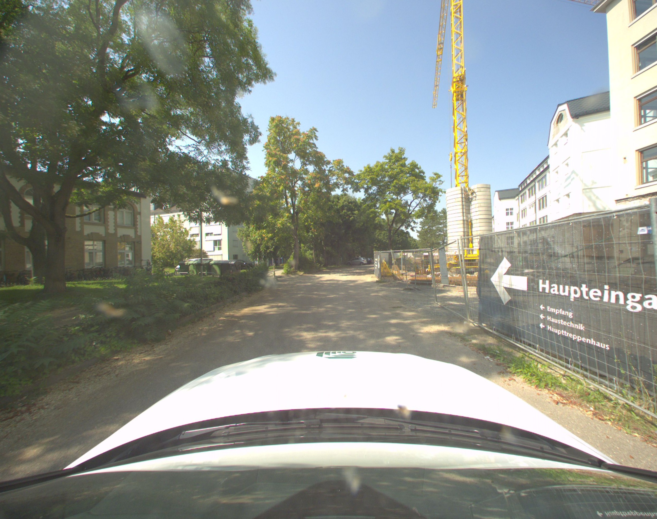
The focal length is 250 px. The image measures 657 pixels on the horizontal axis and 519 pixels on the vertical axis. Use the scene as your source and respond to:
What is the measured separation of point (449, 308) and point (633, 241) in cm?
560

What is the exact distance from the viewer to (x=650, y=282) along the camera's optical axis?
80.5 inches

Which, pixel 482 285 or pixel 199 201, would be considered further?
pixel 199 201

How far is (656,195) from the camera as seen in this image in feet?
55.5

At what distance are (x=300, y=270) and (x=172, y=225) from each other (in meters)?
27.2

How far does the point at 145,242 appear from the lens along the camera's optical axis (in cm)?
2301

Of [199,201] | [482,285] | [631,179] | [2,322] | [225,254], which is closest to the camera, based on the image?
[2,322]

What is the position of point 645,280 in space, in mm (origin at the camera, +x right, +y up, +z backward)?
(2627, -182, -2065)

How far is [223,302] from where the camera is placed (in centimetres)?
807

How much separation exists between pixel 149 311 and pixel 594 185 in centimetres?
4152

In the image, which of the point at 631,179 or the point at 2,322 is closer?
the point at 2,322

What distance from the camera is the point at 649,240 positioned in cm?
232

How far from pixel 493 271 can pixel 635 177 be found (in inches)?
944

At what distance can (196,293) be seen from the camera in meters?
5.85

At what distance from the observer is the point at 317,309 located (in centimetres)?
775

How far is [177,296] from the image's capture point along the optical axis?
5298mm

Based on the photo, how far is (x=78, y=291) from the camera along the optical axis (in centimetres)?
964

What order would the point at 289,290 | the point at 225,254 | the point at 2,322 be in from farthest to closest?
1. the point at 225,254
2. the point at 289,290
3. the point at 2,322

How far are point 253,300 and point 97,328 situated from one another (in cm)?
548

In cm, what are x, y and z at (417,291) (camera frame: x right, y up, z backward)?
(394, -156, -1152)

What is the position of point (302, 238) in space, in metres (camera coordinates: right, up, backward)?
(-3.25, 2.02, -25.70)

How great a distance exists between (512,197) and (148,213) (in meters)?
81.4

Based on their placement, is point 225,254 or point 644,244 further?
point 225,254
